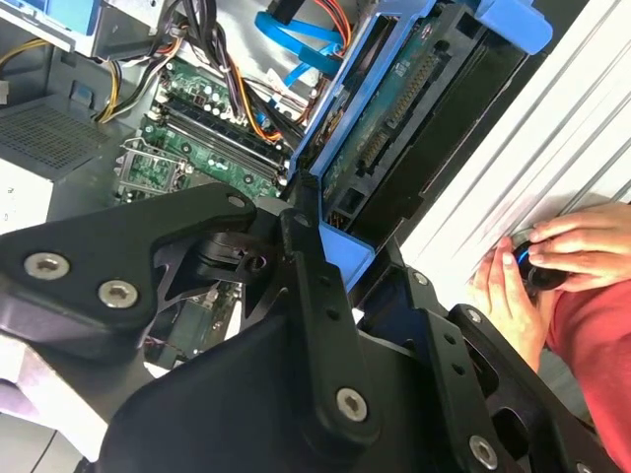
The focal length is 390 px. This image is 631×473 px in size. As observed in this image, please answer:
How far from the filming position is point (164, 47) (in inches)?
14.13

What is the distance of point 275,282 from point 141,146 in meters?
0.383

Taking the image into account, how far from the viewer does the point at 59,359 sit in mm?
62

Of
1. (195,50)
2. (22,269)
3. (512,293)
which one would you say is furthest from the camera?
(512,293)

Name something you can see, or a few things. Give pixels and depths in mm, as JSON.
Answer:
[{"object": "disk", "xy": [414, 109], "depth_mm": 114}]

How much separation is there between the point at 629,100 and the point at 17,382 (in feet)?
1.758

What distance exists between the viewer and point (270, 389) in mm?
68

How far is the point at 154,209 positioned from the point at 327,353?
51mm

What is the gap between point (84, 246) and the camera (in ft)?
0.233

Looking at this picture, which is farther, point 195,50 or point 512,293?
point 512,293

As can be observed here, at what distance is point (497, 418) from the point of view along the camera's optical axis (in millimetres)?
97

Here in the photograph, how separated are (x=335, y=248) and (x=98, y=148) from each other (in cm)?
33.8

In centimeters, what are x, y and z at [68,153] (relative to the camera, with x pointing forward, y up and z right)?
(33.9, 7.1, -21.4)

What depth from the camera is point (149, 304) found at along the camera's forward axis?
6.7cm

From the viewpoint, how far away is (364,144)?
12.2 centimetres

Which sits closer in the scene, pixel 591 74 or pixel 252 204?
pixel 252 204

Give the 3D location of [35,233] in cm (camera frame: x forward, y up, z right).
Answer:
(6.9, 0.0, -4.9)

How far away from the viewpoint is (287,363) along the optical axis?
0.074 m
